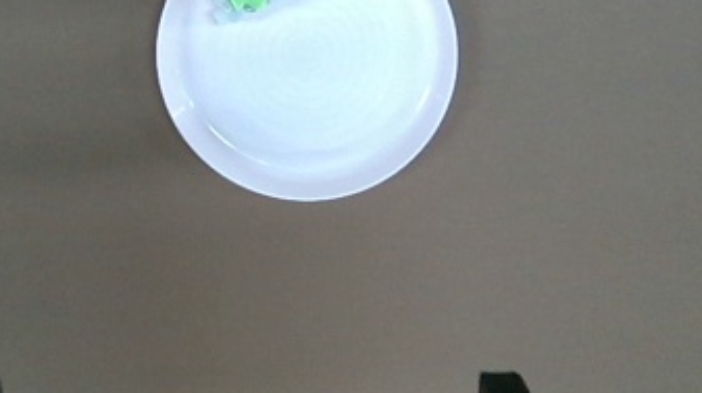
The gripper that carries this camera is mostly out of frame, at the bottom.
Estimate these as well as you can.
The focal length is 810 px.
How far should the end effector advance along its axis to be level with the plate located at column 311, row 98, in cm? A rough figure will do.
36

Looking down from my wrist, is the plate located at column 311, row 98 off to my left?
no

